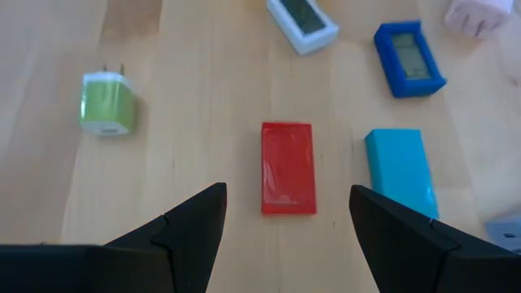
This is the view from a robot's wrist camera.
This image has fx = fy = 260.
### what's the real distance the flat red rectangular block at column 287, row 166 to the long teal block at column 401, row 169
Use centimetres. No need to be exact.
8 cm

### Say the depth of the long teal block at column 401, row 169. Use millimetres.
172 mm

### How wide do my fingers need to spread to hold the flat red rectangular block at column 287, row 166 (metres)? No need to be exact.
0.03 m

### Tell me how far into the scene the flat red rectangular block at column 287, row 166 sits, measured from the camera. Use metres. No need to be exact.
0.17 m

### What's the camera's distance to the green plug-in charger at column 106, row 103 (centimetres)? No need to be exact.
17 cm

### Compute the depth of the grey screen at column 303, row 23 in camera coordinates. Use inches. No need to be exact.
8 in

